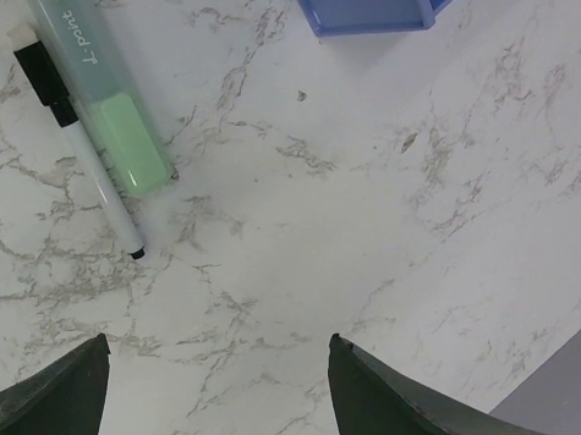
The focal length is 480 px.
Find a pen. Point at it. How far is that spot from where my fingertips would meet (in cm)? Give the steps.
Where the fingertips would meet: at (216, 350), depth: about 14.9 cm
Pen: at (31, 53), depth: about 18.8 cm
Ahead = object depth - fingertip depth = 18.8 - 14.9 = 3.9 cm
Right of the fingertips: about -7.4 cm
Down from the fingertips: about -11.2 cm
Total distance = sqrt(ahead^2 + right^2 + down^2) = sqrt(3.9^2 + (-7.4)^2 + (-11.2)^2) = 14.0 cm
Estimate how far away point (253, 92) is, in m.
0.241
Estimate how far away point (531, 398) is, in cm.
49.1
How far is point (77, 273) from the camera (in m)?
0.240
